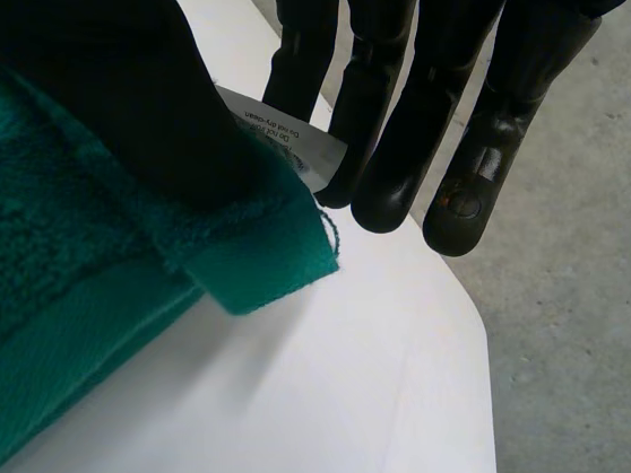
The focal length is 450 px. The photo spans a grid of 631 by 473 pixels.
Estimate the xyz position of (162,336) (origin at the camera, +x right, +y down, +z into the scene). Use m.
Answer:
(-0.064, 0.042, 0.185)

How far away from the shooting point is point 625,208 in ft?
1.574

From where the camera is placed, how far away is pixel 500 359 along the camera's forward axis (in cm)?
58.3

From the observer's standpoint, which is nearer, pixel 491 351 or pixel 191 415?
pixel 191 415

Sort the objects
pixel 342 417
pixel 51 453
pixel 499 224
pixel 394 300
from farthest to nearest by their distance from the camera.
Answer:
pixel 499 224 > pixel 394 300 > pixel 342 417 > pixel 51 453

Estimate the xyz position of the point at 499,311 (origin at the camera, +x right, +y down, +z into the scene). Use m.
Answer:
(0.233, 0.095, 0.562)

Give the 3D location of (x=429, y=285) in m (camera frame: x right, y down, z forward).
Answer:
(0.120, 0.052, 0.471)

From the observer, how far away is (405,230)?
502 mm

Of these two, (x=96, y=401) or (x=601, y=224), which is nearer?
(x=96, y=401)

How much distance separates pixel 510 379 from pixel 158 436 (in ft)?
1.793

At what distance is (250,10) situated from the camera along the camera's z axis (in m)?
0.503

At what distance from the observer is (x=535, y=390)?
582 millimetres

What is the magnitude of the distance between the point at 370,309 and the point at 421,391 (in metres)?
0.074

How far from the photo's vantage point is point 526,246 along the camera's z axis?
52.6 cm

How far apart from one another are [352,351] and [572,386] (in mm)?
427

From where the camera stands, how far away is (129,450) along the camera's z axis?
0.150 metres

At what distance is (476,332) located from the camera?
1.693 feet

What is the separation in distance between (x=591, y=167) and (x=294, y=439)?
44.2 cm

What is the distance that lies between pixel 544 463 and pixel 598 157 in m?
0.428

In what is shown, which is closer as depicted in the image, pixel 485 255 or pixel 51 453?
pixel 51 453

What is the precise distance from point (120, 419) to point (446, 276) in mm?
441

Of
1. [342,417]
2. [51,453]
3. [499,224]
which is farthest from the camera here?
[499,224]

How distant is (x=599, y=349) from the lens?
53.9cm
